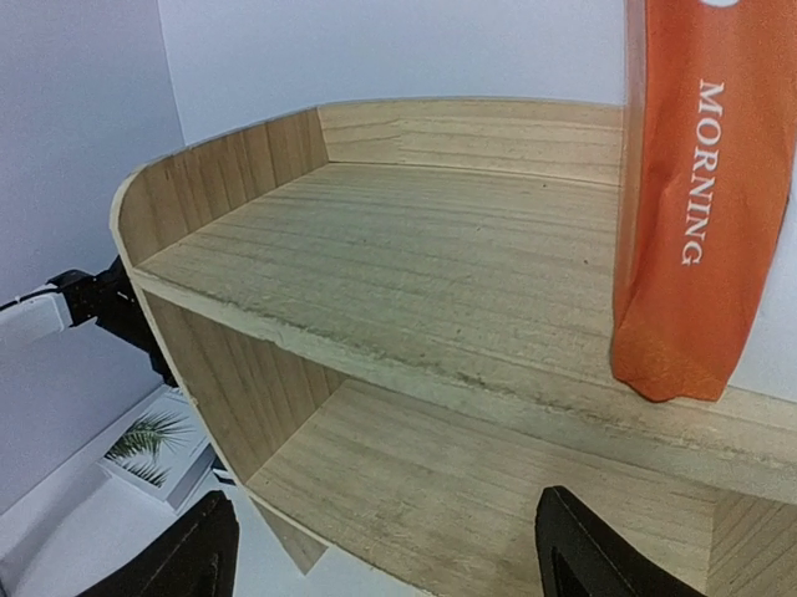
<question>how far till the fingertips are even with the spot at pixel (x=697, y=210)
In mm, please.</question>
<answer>15 mm</answer>
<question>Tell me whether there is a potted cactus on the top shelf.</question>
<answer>No, there isn't.</answer>
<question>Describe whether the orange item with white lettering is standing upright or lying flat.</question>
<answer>It is standing upright.</answer>
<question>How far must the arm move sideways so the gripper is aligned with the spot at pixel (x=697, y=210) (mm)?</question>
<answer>68 mm to the right</answer>
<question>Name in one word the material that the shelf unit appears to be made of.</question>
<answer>Wood</answer>
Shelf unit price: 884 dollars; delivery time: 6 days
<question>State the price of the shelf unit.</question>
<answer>The shelf unit costs 884 dollars.</answer>
